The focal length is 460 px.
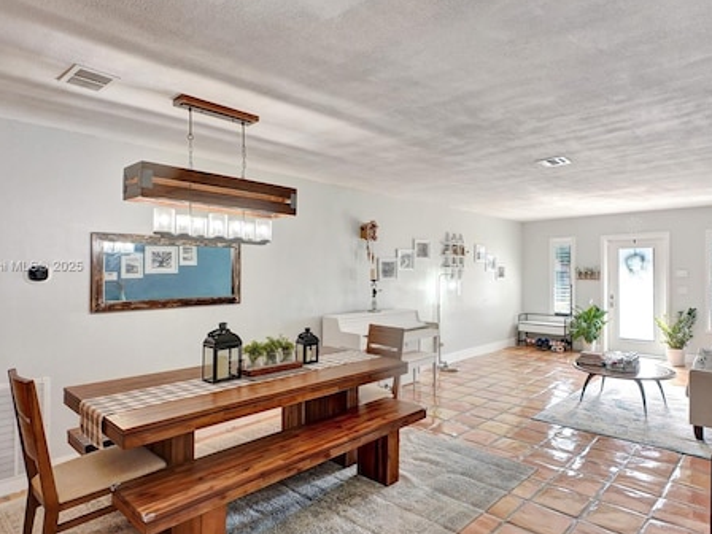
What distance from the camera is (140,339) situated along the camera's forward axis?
3.73 metres

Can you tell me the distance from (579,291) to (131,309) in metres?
6.99

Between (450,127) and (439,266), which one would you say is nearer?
(450,127)

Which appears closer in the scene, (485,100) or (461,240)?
(485,100)

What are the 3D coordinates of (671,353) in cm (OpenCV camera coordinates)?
(467, 128, 652)

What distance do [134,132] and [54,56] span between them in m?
1.22

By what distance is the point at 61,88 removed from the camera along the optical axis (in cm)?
263

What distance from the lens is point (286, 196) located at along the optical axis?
9.41 ft

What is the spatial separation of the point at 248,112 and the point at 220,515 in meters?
2.24

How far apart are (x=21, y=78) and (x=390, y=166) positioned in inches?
106

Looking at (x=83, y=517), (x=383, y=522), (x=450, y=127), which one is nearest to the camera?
(x=83, y=517)

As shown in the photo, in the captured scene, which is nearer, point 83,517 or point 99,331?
point 83,517

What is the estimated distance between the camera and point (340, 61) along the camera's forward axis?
222cm

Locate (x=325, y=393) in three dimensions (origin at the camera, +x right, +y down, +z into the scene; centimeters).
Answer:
(-17, 74, 272)

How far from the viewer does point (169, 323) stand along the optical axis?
3887 millimetres

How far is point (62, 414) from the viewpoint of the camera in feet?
11.2

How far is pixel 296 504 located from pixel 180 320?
6.03 ft

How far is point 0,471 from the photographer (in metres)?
3.14

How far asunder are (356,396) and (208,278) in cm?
174

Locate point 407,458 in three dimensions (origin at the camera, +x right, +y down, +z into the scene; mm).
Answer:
(398, 1440, 3461)

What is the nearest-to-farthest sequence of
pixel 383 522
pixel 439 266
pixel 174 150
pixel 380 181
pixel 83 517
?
1. pixel 83 517
2. pixel 383 522
3. pixel 174 150
4. pixel 380 181
5. pixel 439 266

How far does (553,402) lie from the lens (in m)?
4.75

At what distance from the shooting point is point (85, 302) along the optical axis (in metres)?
3.48
